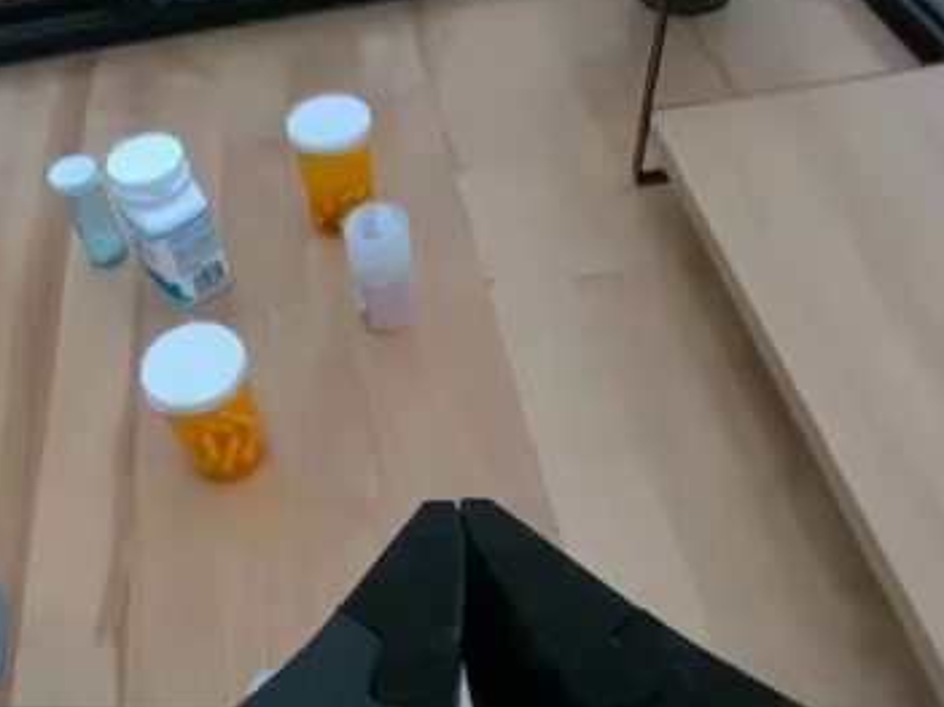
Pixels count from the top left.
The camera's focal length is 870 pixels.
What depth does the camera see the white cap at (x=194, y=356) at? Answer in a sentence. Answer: The distance from the camera to the white cap at (x=194, y=356) comes out to 36.9 cm.
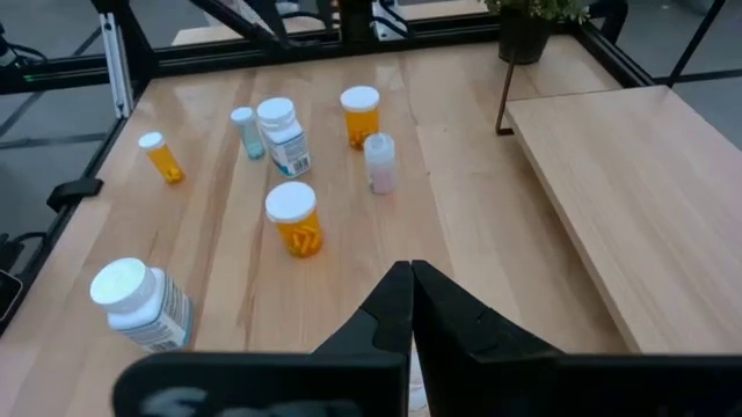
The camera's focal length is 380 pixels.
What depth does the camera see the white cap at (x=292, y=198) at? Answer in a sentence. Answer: The distance from the camera to the white cap at (x=292, y=198) comes out to 33.8 cm.
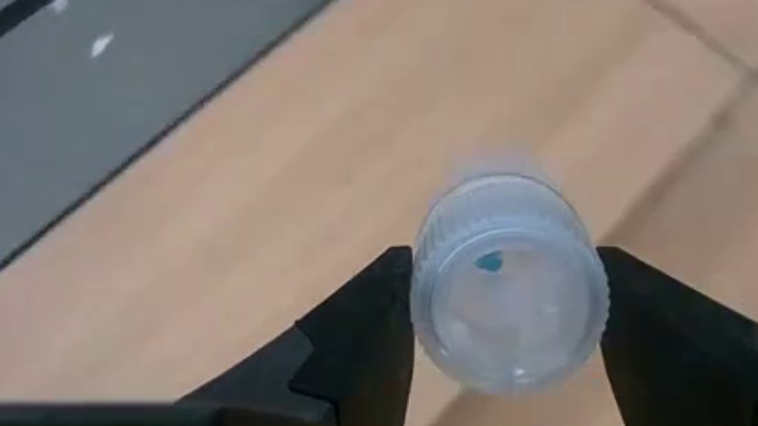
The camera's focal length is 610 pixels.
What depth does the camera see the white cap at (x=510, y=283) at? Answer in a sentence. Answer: The distance from the camera to the white cap at (x=510, y=283) comes out to 8.9 cm.
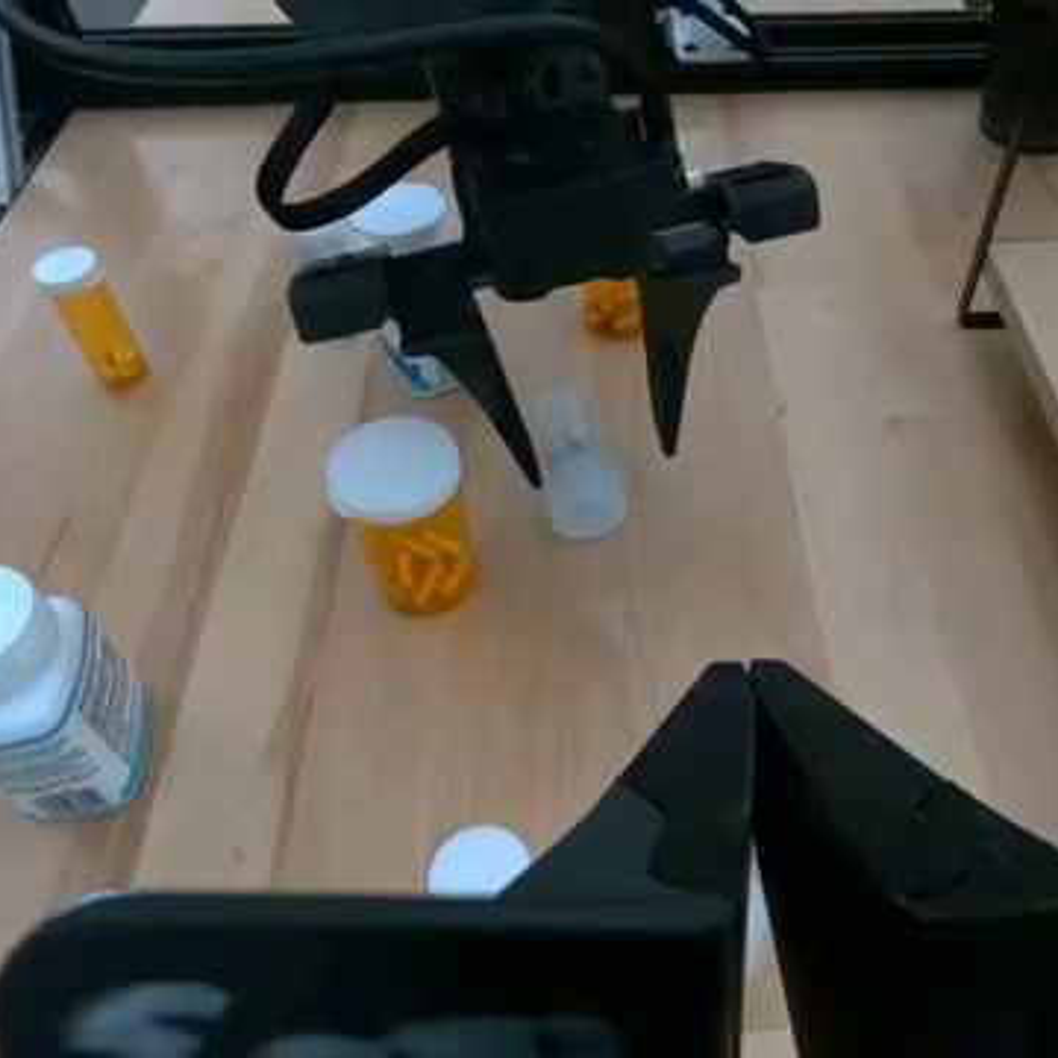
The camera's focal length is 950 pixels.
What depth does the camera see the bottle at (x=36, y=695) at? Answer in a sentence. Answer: The distance from the camera to the bottle at (x=36, y=695) comes out to 27.3 cm.
